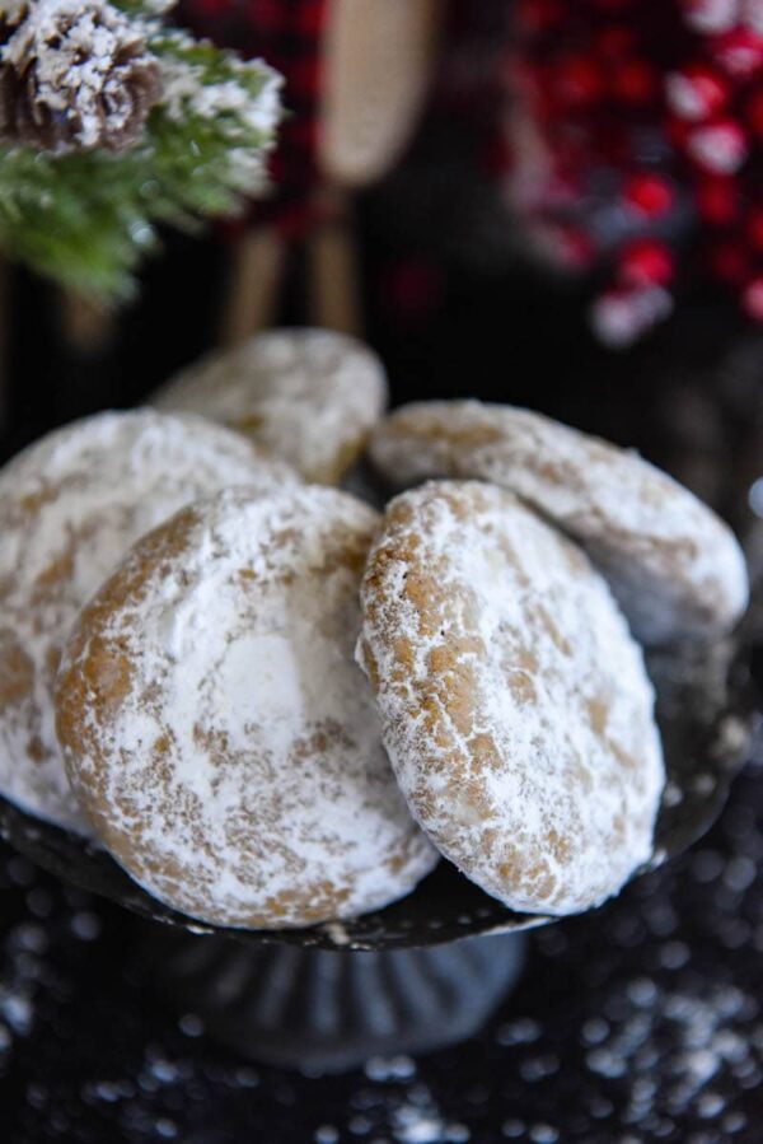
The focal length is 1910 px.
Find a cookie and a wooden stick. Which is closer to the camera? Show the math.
Cookie: at (240, 715), depth ≈ 27.2 cm
Wooden stick: at (335, 270), depth ≈ 42.3 cm
Comparison: 27.2 < 42.3
Closer to the camera: cookie
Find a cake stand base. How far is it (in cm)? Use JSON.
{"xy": [332, 997], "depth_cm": 33.2}
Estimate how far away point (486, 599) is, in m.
0.272
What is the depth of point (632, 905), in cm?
35.6
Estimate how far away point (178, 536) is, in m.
0.277
